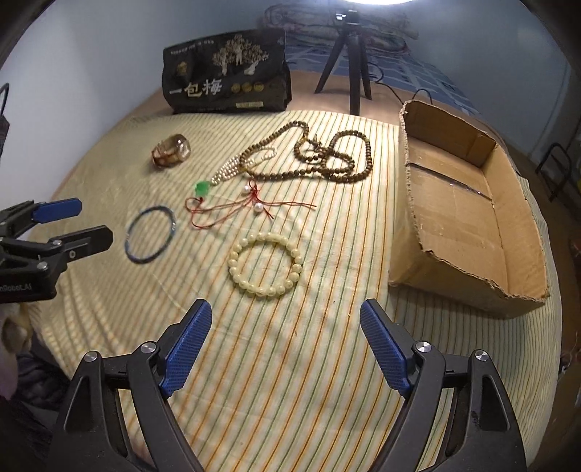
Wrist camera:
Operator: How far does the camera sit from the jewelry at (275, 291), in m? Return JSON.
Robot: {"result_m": 0.164}
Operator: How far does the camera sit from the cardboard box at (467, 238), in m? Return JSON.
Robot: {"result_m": 0.178}
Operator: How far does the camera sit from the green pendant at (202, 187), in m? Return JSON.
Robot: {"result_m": 0.230}
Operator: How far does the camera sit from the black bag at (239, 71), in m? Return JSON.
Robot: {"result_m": 0.273}
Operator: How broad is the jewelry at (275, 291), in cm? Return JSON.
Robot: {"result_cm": 6.0}
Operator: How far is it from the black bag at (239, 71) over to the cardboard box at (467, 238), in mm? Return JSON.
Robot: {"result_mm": 386}
